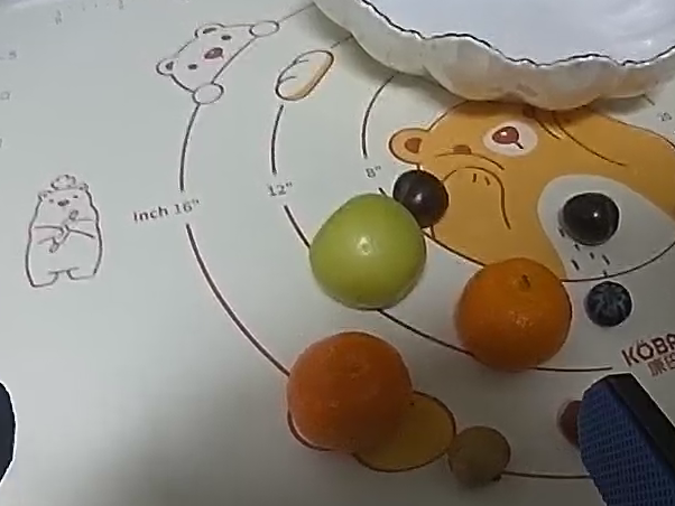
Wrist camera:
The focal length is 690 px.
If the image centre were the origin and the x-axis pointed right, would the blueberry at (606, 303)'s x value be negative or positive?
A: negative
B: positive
B
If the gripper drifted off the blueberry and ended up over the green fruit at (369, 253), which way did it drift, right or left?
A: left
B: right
A
